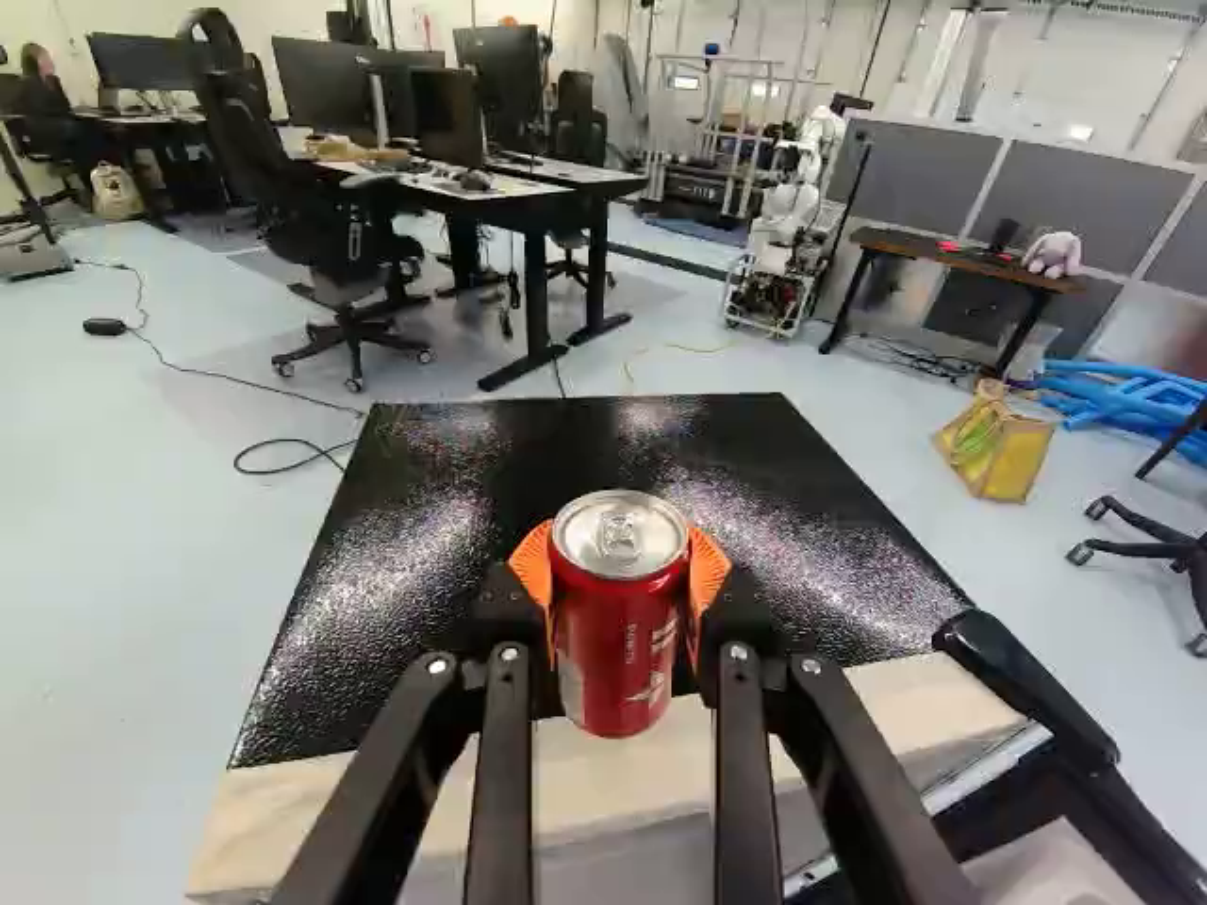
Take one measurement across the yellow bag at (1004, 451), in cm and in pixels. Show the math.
Actual span ≈ 37.9 cm
Edges: (958, 417), (1036, 476)
Span in pixels = √((1036 - 958)² + (476 - 417)²) = 98 px
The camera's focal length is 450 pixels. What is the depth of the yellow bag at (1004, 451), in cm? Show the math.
Distance = focal length · actual span / span in pixels = 450 · 37.9 / 98 = 174.0 cm
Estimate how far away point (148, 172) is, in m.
3.65
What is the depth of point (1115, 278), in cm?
231.2
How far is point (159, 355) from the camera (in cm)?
200.7
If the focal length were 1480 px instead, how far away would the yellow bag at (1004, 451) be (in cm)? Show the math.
Distance = focal length · actual span / span in pixels = 1480 · 37.9 / 98 = 572.4 cm
